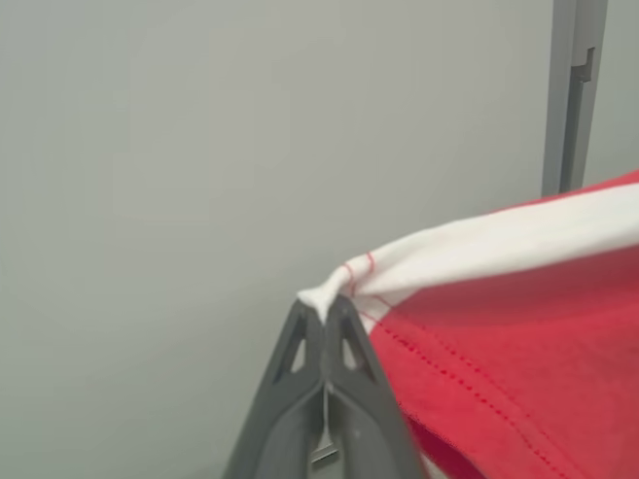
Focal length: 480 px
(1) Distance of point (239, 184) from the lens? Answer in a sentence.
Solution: Relative to the camera, point (239, 184) sits at a depth of 0.395 m.
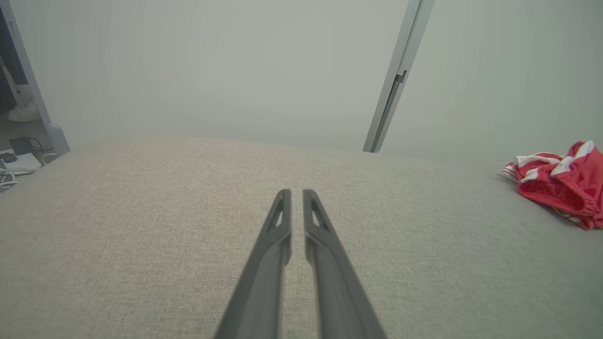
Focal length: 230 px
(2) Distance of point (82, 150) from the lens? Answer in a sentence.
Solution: Relative to the camera, point (82, 150) sits at a depth of 0.341 m.
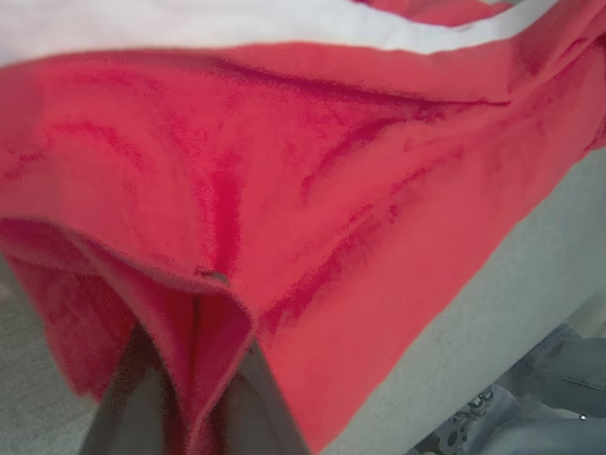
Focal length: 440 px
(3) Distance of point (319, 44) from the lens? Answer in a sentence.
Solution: Relative to the camera, point (319, 44) sits at a depth of 0.161 m.
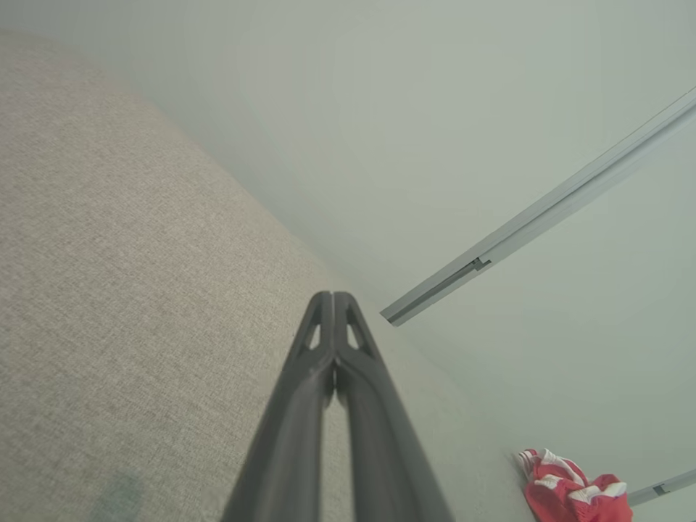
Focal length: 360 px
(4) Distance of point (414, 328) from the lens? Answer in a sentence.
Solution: Relative to the camera, point (414, 328) sits at a depth of 0.856 m.
